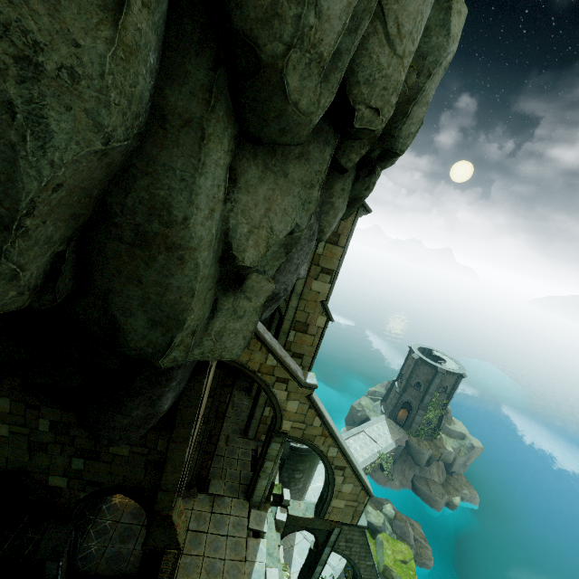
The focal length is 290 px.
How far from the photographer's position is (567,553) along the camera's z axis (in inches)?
1539

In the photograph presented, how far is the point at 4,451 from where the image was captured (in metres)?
8.26

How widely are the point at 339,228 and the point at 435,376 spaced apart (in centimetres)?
2925

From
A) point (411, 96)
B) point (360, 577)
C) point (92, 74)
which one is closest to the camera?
point (92, 74)

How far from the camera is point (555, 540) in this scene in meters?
40.4

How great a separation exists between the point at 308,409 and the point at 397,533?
2531 cm

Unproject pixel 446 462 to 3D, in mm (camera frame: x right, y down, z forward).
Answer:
(20332, 22441, 37500)

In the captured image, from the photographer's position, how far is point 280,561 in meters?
13.0

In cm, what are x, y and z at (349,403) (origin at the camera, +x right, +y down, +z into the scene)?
(1088, 2069, 5234)

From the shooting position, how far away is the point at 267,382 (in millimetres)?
12750

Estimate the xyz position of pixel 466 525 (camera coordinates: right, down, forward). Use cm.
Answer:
(2297, 3060, 3759)

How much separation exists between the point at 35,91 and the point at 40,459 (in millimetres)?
10266

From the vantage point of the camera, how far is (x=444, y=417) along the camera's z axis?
3759 centimetres

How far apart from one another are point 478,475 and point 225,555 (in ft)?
202

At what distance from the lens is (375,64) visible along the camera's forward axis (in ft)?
15.2

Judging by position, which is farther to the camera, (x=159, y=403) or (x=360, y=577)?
(x=360, y=577)

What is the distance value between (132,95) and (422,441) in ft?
143

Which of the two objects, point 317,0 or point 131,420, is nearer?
point 317,0

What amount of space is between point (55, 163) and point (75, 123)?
408 mm

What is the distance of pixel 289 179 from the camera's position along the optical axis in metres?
5.38

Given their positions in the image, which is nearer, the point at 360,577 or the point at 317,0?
the point at 317,0

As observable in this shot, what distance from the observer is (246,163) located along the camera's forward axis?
15.4ft

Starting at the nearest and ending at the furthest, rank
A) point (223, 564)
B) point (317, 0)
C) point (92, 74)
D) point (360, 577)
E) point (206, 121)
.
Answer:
point (92, 74), point (317, 0), point (206, 121), point (223, 564), point (360, 577)
